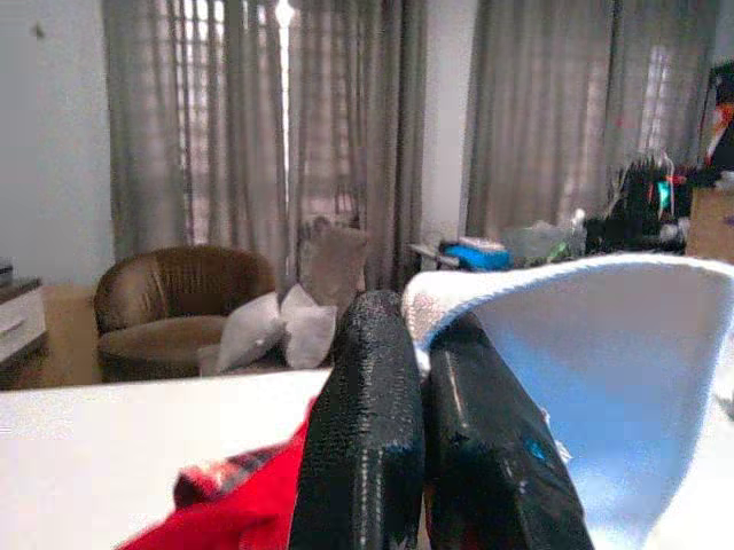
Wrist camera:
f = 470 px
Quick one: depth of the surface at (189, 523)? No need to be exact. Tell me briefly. Roughly 32 cm.
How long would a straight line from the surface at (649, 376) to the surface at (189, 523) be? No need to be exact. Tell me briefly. Close to 32 cm.
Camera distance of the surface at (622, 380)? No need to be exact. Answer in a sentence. The surface at (622, 380) sits about 10 cm away.
